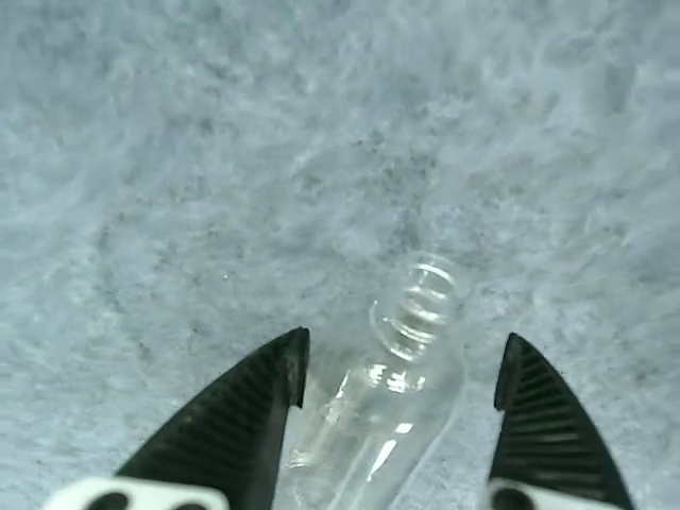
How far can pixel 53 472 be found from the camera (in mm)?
193

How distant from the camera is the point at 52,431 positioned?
0.586 feet

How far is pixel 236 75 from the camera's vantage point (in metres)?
0.107

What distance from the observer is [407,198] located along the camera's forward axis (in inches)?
4.76

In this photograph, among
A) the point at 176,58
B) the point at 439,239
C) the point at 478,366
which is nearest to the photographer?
the point at 176,58

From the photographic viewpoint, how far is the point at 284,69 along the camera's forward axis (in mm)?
106

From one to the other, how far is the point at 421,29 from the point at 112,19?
6.6 cm

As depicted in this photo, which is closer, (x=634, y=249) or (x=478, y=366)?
(x=634, y=249)

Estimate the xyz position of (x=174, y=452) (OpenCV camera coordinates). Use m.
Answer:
(-0.030, 0.034, 0.082)

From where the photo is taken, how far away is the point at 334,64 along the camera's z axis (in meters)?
0.105

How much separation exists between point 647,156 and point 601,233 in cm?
2.1

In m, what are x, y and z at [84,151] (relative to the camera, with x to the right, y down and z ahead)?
(-0.066, -0.026, 0.118)

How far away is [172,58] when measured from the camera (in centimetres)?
10.6

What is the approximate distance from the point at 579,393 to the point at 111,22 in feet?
0.539

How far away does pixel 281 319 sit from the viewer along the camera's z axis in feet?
0.475

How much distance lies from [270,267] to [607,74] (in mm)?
94

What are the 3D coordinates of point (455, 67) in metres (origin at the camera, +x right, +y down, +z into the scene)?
(0.022, -0.041, 0.104)

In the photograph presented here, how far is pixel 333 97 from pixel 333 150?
1.2 centimetres

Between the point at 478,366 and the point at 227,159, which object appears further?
the point at 478,366

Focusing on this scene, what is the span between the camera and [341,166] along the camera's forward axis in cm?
11.7

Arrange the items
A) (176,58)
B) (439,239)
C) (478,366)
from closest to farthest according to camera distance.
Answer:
(176,58) < (439,239) < (478,366)

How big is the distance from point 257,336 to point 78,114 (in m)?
0.077
